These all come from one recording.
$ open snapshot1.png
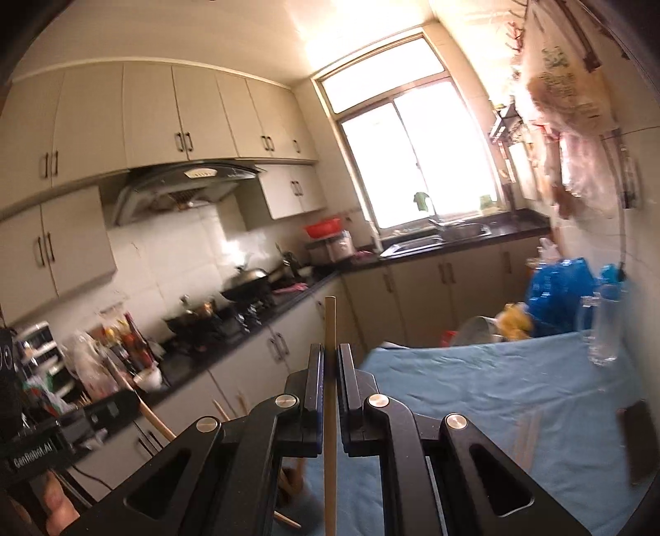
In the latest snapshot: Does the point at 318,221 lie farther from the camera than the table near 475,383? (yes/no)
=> Yes.
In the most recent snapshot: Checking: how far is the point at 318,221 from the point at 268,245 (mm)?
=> ~592 millimetres.
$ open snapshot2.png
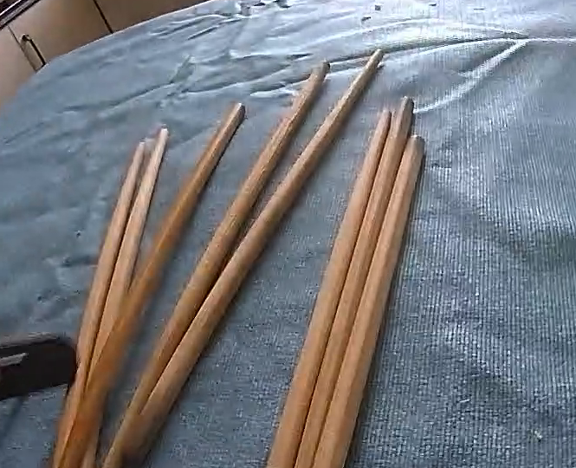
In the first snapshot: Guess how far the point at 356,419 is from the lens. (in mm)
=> ~76 millimetres.
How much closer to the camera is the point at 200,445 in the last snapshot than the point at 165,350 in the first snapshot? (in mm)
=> 1024 millimetres.
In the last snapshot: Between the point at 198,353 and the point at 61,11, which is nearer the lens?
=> The point at 198,353.
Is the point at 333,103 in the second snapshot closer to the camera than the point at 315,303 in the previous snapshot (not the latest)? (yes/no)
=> Yes.
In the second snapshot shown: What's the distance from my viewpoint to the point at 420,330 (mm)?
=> ~153 millimetres.
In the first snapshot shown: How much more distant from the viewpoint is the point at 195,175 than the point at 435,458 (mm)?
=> ~972 millimetres.
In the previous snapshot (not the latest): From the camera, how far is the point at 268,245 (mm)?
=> ~2029 millimetres.
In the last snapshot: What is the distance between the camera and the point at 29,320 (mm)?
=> ~224 millimetres.
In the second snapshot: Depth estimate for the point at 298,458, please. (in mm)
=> ~131 millimetres.
